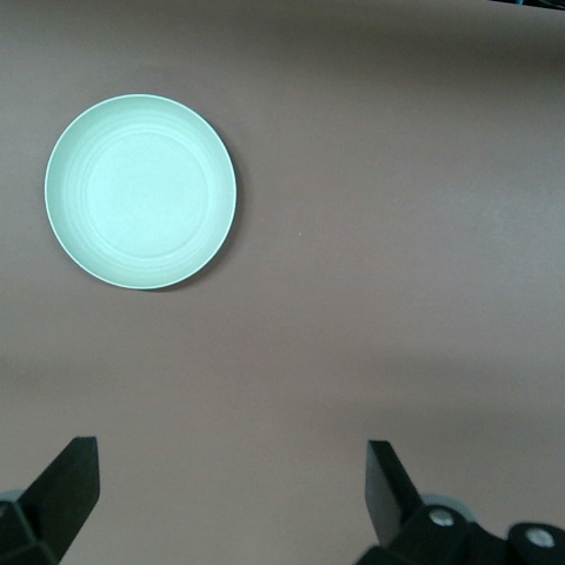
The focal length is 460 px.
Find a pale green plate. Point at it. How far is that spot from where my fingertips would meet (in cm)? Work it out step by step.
Where the fingertips would meet: at (236, 450), depth ≈ 16.4 cm
Pale green plate: at (139, 187), depth ≈ 55.3 cm
Forward = object depth - fingertip depth = 55.3 - 16.4 = 38.9 cm
Right of the fingertips ≈ -14.4 cm
Down from the fingertips ≈ -17.7 cm
Total distance = √(forward² + right² + down²) = √(38.9² + (-14.4)² + (-17.7)²) = 45.1 cm
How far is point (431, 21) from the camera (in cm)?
54.2
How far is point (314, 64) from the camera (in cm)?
54.6
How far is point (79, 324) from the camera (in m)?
0.57
